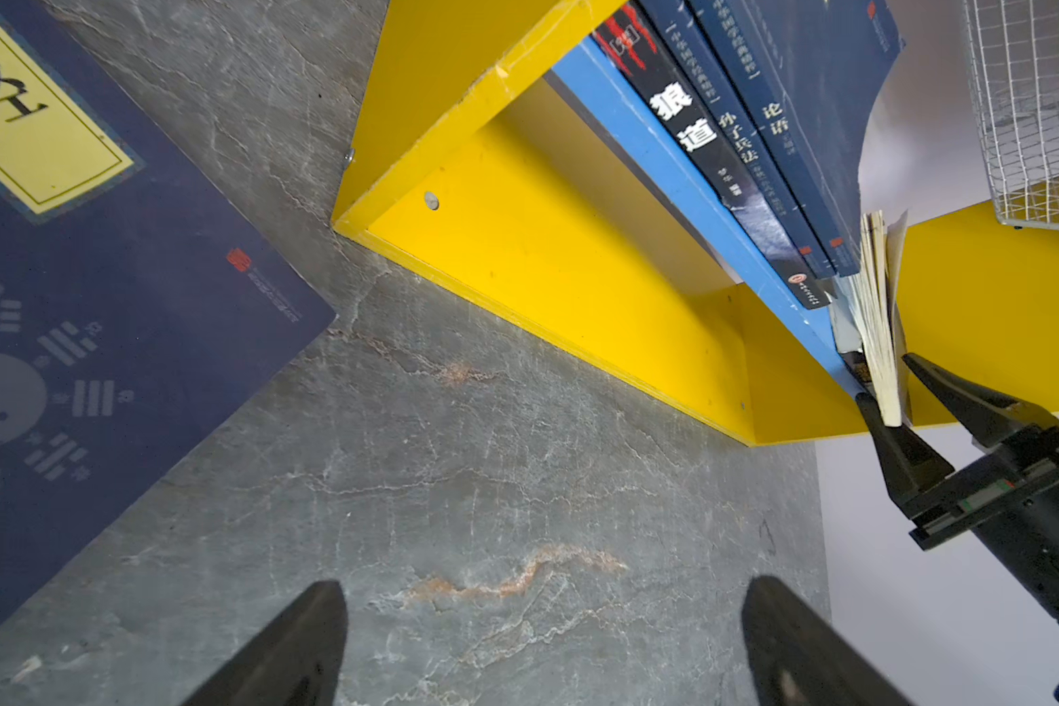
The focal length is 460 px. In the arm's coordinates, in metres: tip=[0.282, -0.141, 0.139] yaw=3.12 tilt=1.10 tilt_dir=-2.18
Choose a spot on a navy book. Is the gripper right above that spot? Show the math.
Navy book: at (90, 309)
Going straight down, the gripper lands at: (284, 581)
Error right in the image ≈ -0.075 m
Error up in the image ≈ 0.075 m
Image right, in the arm's axes = (cos(yaw), sin(yaw)) = (cos(3.12), sin(3.12)) = (-1.000, 0.022)
Image up, in the arm's axes = (-sin(yaw), cos(yaw)) = (-0.022, -1.000)
Move = error right × image right + error up × image up = -0.075 × (-1.000, 0.022) + 0.075 × (-0.022, -1.000) = (0.073, -0.077) m
Target = tip + move = (0.282, -0.141) + (0.073, -0.077) = (0.355, -0.218) m
Length of the move = √(0.073² + (-0.077)²) = 0.106 m
Lined up (within 0.02 m)? 0.106 ≥ 0.02, so no
